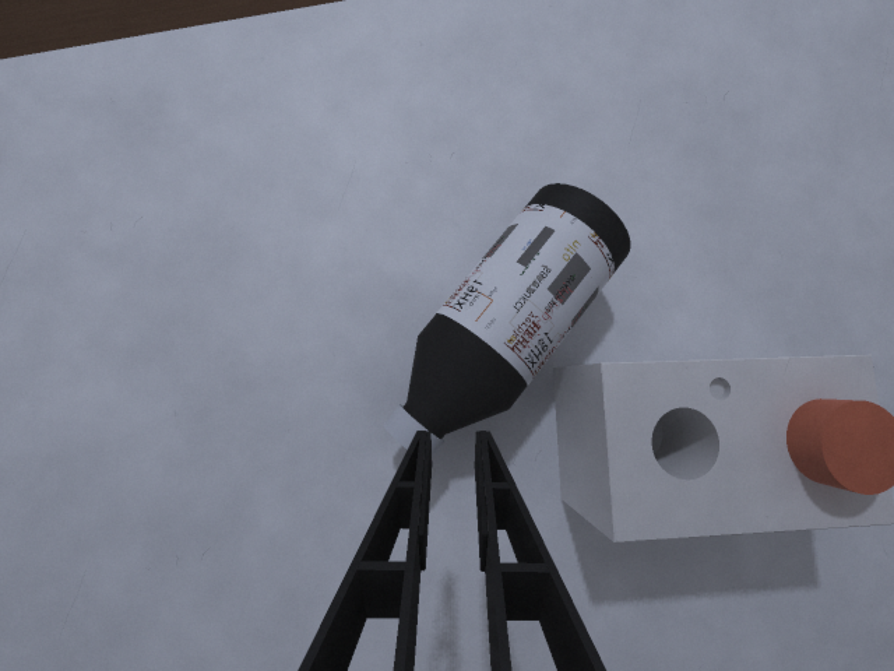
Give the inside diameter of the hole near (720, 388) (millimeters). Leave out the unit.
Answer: 10
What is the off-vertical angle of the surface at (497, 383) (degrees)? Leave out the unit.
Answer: 62
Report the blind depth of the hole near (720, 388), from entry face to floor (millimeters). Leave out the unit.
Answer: 4
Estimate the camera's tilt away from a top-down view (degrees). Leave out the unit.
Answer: 8
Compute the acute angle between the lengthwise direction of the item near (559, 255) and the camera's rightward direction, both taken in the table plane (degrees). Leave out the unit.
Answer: 51
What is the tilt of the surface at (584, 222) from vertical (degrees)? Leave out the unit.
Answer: 87
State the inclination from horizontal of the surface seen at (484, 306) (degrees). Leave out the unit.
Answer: 26
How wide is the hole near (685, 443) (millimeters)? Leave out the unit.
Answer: 32
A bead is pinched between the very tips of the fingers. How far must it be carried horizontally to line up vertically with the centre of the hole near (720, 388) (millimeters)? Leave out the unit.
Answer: 127
